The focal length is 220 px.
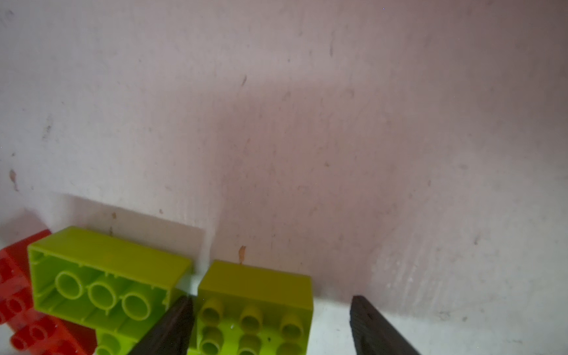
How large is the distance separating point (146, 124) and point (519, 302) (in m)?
0.175

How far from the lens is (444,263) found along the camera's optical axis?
0.098 metres

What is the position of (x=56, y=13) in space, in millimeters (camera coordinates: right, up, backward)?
(-92, 62, -84)

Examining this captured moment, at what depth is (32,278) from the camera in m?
0.089

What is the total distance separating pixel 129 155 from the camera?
9.6 centimetres

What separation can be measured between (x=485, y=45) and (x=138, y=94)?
0.423 ft

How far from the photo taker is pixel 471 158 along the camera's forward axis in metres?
0.088

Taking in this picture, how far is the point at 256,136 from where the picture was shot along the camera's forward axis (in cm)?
9.1

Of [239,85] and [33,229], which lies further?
[33,229]

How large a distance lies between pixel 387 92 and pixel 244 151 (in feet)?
0.191

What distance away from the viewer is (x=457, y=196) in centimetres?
9.1

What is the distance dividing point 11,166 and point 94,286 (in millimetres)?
74

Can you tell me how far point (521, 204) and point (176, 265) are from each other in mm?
143

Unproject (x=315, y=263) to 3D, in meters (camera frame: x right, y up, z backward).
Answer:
(0.014, -0.037, -0.103)

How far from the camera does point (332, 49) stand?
0.269 ft

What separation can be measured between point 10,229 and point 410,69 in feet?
0.679

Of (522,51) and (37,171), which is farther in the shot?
(37,171)

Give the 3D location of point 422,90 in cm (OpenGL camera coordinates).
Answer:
(5.0, 2.9, -8.3)

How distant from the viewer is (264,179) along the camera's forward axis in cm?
9.5

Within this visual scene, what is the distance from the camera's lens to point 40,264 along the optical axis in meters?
0.088
